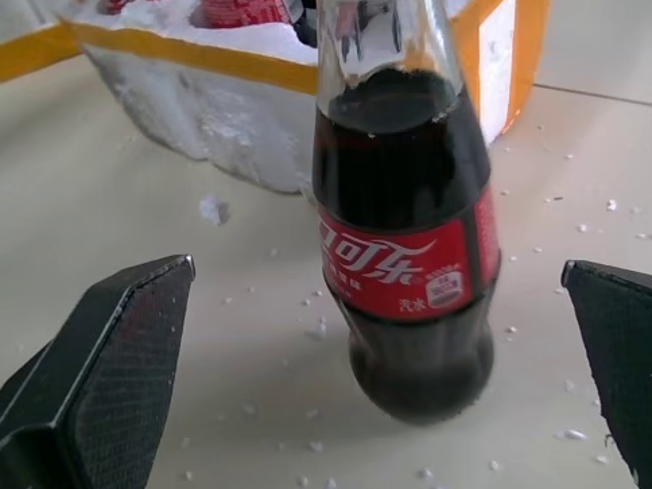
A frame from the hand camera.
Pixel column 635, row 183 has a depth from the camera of 272mm.
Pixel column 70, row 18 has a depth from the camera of 322mm.
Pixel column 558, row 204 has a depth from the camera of 273mm.
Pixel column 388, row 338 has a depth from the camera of 166mm.
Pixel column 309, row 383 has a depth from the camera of 234mm.
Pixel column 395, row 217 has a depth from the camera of 134mm.
